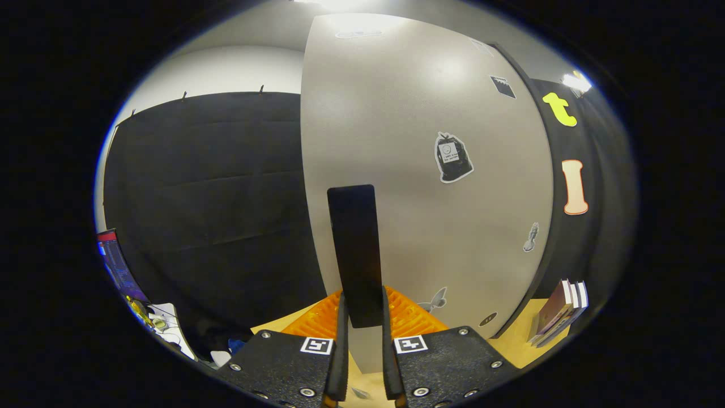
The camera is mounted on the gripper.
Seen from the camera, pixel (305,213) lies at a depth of 1.026 metres.
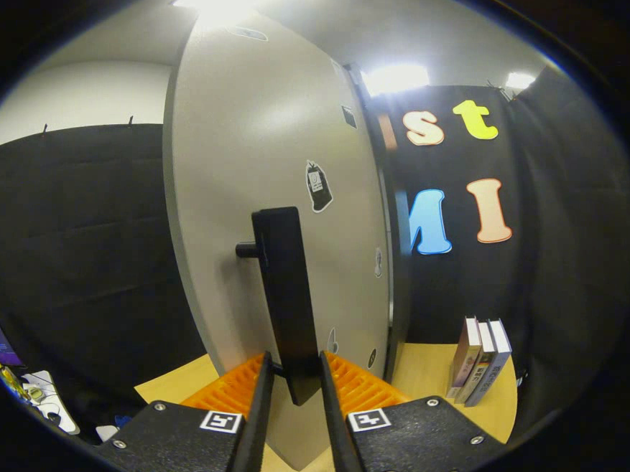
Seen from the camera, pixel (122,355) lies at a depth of 0.651 metres.
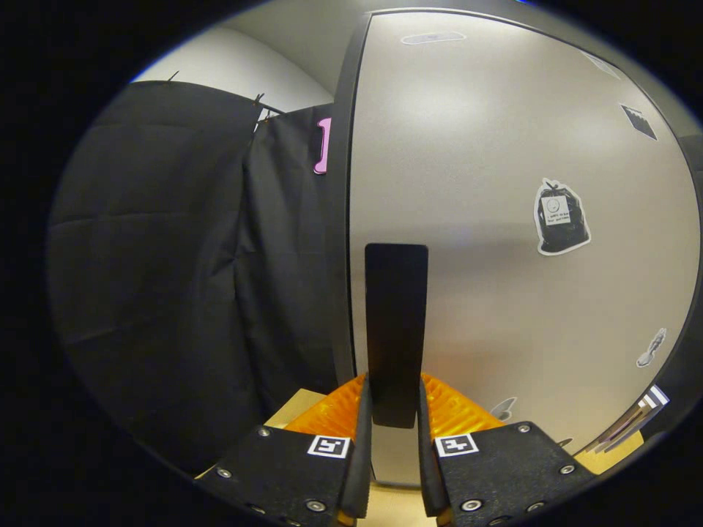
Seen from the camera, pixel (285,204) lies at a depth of 0.932 metres.
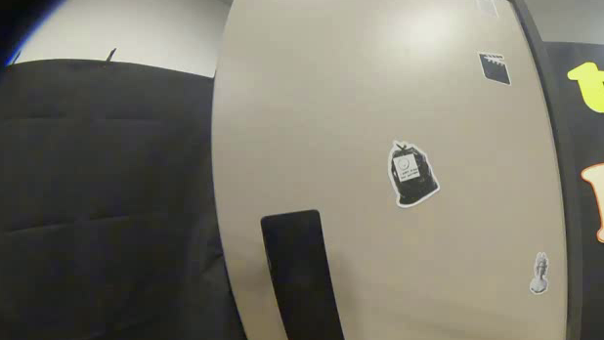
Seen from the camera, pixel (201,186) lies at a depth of 1.224 metres.
